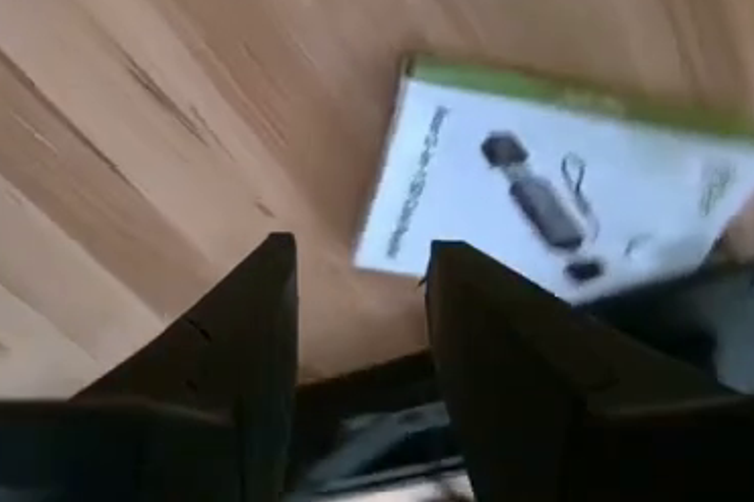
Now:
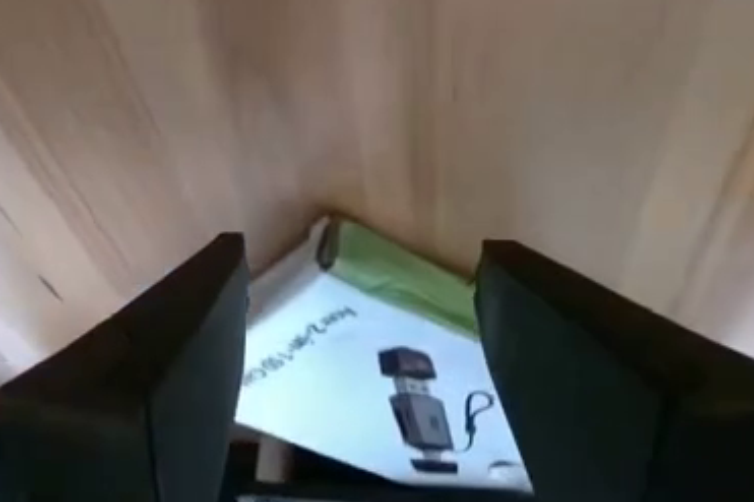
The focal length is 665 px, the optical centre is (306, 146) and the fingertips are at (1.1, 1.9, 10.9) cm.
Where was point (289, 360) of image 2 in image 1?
[425, 178]
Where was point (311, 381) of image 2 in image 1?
[448, 194]
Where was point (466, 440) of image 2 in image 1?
[590, 223]
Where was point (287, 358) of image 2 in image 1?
[423, 177]
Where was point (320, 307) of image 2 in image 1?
[424, 114]
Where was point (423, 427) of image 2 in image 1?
[552, 220]
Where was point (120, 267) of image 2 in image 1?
[303, 169]
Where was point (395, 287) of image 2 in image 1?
[465, 79]
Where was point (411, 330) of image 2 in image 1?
[492, 113]
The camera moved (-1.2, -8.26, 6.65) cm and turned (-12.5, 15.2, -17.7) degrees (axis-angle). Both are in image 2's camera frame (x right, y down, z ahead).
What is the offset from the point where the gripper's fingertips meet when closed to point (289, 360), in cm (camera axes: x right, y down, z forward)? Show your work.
Match in image 1: (425, 178)
Lens distortion: small
With the camera's turn undone = (425, 178) rotated by (12.5, -15.2, 17.7) degrees = (257, 41)
Shift in y = 41 − 360 = -319 px
Pixels from centre = 41 − 146 = -105 px
Depth = (focal length × move down − pixels from centre × move ahead) / shift = (665 × (-8.26) − (-105) × 6.65) / (-319) = (-5492.9 − (-698.25)) / (-319) = -4794.65 / (-319) = 15.0 cm
Right of the camera = (x − centre x) × depth / focal length = (289 − 306) × 15.0 / 665 = -0.4 cm
Down from the camera = (y − centre y) × depth / focal length = (360 − 146) × 15.0 / 665 = 4.8 cm
Offset = (right, down, depth) − fingertips = (-0.4, 4.8, 15.0) − (1.1, 1.9, 10.9) = (-1.5, 2.9, 4.1) cm
Between the fingers? no
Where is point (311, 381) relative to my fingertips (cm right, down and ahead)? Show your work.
Match in image 1: (448, 194)
Lens distortion: small
With the camera's turn undone = (448, 194) rotated by (12.5, -15.2, 17.7) degrees = (273, 63)
Shift in y = 63 − 381 = -318 px
Pixels from centre = 63 − 146 = -83 px
Depth = (focal length × move down − pixels from centre × move ahead) / shift = (665 × (-8.26) − (-83) × 6.65) / (-318) = (-5492.9 − (-551.95)) / (-318) = -4940.95 / (-318) = 15.5 cm
Right of the camera = (x − centre x) × depth / focal length = (311 − 306) × 15.5 / 665 = 0.1 cm
Down from the camera = (y − centre y) × depth / focal length = (381 − 146) × 15.5 / 665 = 5.5 cm
Offset = (right, down, depth) − fingertips = (0.1, 5.5, 15.5) − (1.1, 1.9, 10.9) = (-1.0, 3.6, 4.6) cm
Between the fingers? no
